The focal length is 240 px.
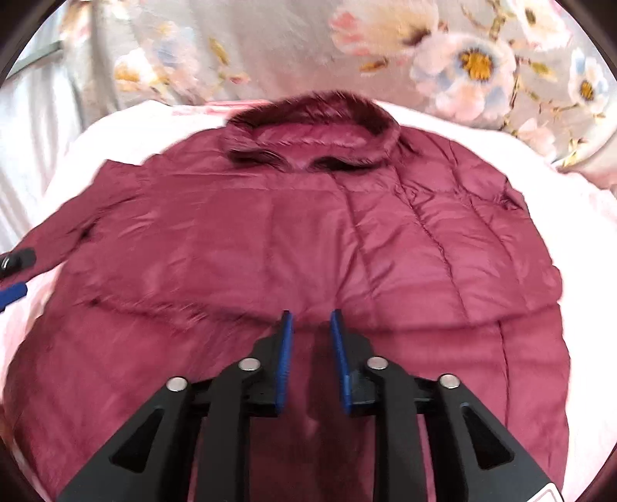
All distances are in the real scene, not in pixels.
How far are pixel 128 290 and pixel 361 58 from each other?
18.26 inches

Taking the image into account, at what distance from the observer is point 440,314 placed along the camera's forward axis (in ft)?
0.40

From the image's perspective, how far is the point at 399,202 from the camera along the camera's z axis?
19.4 centimetres

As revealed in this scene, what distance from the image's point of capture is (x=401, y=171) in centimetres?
22.3

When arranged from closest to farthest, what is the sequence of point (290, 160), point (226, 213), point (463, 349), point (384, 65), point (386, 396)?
point (386, 396) → point (463, 349) → point (226, 213) → point (290, 160) → point (384, 65)

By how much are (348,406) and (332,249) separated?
0.362 feet

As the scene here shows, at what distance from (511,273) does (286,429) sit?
7.20 inches

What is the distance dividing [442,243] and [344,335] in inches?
4.38

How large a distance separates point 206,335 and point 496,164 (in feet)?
1.44

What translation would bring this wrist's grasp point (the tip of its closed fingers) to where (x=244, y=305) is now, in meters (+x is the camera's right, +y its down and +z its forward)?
(-0.041, -0.009, 0.010)

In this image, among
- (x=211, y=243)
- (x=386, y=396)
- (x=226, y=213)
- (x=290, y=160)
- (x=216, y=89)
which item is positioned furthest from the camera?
(x=216, y=89)

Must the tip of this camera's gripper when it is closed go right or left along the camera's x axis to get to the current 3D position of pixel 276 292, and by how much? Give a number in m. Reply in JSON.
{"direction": "left", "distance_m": 0.021}

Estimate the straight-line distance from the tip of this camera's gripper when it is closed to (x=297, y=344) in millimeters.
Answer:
14

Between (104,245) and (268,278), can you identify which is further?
(104,245)

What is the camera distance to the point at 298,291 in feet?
0.47

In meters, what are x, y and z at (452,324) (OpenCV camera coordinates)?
(0.084, 0.038, 0.119)

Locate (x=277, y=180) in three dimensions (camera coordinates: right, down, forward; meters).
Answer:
(-0.032, -0.080, 0.231)

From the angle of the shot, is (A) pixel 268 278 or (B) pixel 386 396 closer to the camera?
(B) pixel 386 396

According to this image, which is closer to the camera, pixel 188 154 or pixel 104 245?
pixel 104 245

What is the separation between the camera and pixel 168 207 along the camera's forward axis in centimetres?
21.2

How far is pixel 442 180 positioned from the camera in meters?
0.20

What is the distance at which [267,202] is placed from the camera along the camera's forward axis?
20.0 centimetres

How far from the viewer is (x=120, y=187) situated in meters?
0.27

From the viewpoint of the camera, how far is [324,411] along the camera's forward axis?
10.3cm

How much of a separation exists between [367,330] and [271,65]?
1.525 ft

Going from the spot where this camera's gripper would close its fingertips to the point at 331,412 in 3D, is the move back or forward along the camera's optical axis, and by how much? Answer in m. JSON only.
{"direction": "back", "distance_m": 0.027}

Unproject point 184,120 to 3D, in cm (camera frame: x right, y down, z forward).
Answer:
(-26.8, -29.7, 39.7)
